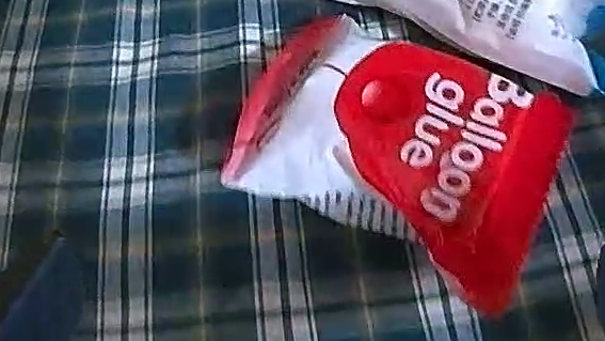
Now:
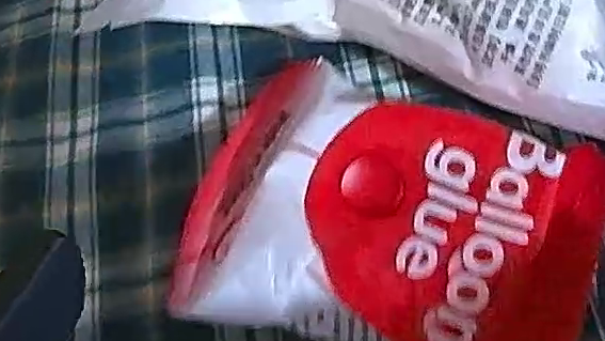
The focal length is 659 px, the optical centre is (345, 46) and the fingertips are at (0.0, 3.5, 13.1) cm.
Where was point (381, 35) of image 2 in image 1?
out of view
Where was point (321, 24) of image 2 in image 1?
out of view
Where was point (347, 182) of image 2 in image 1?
[366, 95]
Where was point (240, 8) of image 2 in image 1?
out of view
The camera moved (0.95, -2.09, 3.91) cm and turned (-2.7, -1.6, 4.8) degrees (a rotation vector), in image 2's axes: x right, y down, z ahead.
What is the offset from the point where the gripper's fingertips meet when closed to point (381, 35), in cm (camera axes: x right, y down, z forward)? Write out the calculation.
Same point in image 1: out of view, so can't triangulate
Depth ≈ 13.6 cm
Right of the camera = (x - centre x) * depth / focal length = (381 - 345) * 13.6 / 659 = 0.7 cm
Down from the camera = (y - centre y) * depth / focal length = (35 - 46) * 13.6 / 659 = -0.2 cm
Offset = (right, down, depth) - fingertips = (0.7, -0.2, 13.6) - (0.0, 3.5, 13.1) = (0.7, -3.7, 0.5) cm
Would closing now pinch that exact spot? no
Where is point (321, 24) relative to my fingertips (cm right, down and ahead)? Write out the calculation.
Same point in image 1: out of view, so can't triangulate
Depth ≈ 13.9 cm
Right of the camera = (x - centre x) * depth / focal length = (321 - 345) * 13.9 / 659 = -0.5 cm
Down from the camera = (y - centre y) * depth / focal length = (24 - 46) * 13.9 / 659 = -0.5 cm
Offset = (right, down, depth) - fingertips = (-0.5, -0.5, 13.9) - (0.0, 3.5, 13.1) = (-0.5, -4.0, 0.8) cm
Would closing now pinch that exact spot? no
